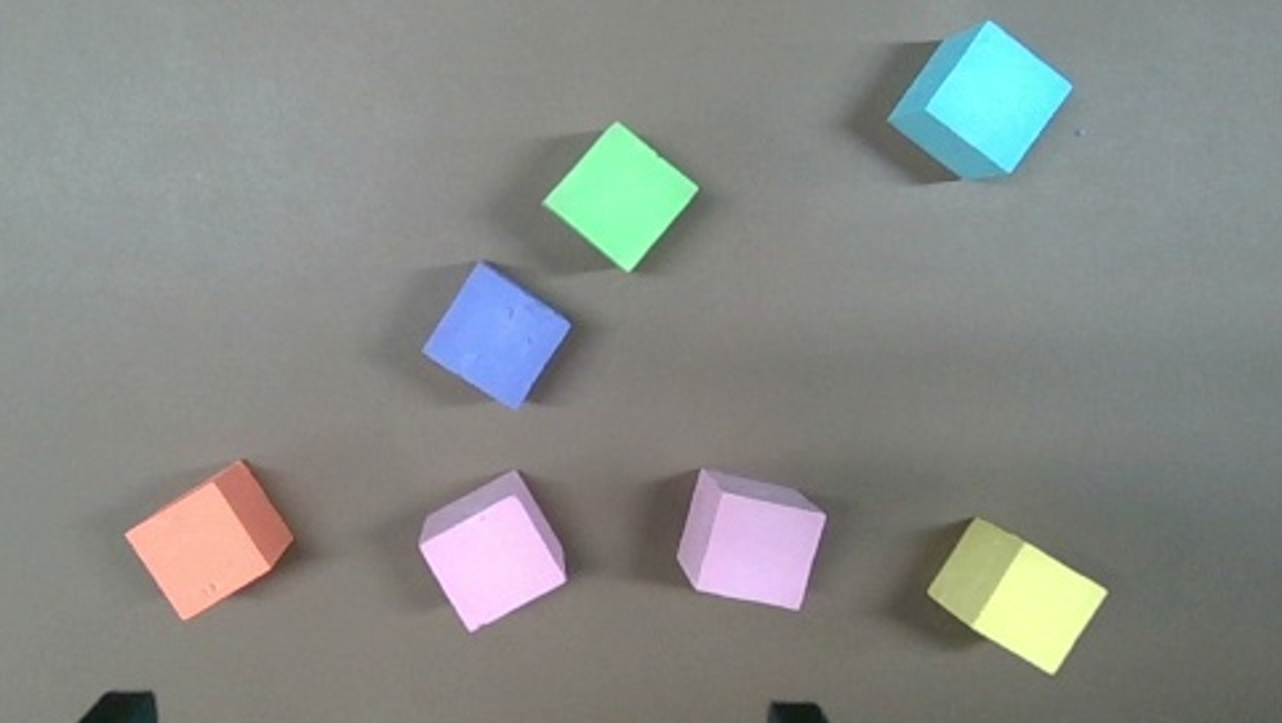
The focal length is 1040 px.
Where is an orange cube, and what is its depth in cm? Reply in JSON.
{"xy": [214, 540], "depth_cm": 57.8}
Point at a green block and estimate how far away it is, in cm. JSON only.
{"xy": [622, 193], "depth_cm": 56.3}
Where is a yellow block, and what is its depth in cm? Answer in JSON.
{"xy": [1003, 585], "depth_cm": 59.0}
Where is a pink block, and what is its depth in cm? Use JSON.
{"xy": [494, 550], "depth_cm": 58.5}
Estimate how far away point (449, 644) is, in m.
0.653
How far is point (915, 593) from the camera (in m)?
0.657
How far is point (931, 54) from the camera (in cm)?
61.7
